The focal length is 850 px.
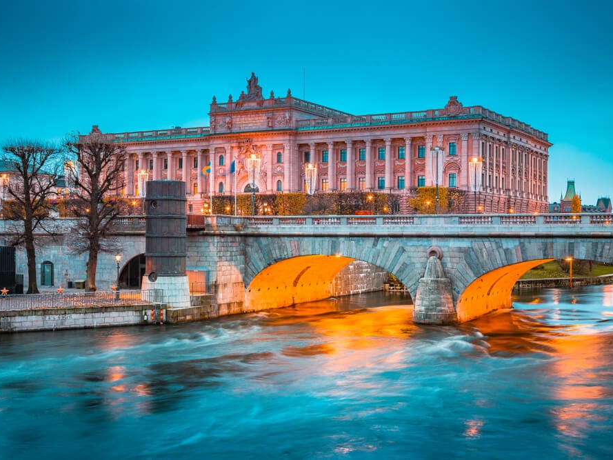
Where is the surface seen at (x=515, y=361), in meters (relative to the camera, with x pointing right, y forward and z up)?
(9.87, 40.20, -6.19)

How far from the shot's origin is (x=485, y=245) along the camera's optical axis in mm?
46763

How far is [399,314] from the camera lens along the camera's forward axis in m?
56.4

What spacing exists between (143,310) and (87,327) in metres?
3.38

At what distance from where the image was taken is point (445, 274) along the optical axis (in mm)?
48004

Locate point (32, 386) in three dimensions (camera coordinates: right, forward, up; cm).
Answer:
(-1127, 3486, -643)

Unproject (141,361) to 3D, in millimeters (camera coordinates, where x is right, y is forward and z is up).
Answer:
(-7788, 39966, -6166)

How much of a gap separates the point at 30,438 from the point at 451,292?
87.5ft

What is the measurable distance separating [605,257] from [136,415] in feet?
81.5

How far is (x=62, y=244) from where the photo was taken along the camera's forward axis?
197 ft

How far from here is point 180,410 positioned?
31.9m

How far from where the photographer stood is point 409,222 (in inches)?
1984

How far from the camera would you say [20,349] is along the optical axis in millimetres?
41157

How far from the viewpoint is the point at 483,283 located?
169ft

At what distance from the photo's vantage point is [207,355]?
41.6 m

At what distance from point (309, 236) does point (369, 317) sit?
24.0 feet

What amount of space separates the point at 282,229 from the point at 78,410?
24597mm

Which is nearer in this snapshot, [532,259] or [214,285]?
[532,259]

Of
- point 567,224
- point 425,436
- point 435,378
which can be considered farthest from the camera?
point 567,224

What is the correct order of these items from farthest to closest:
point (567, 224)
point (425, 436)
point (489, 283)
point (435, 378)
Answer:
point (489, 283)
point (567, 224)
point (435, 378)
point (425, 436)

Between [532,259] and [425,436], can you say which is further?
[532,259]

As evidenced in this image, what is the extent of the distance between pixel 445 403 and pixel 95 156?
109 feet

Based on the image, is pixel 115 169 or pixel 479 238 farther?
pixel 115 169
